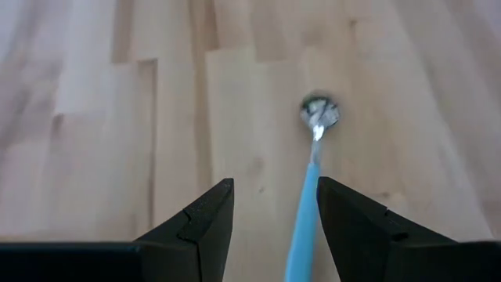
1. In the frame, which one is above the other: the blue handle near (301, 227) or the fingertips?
The fingertips.
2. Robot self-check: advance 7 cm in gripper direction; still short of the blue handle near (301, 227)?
No.
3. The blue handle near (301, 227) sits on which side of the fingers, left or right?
Right.
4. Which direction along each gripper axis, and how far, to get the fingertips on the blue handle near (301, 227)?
Right: 2.2 cm, down: 5.5 cm and forward: 4.3 cm.
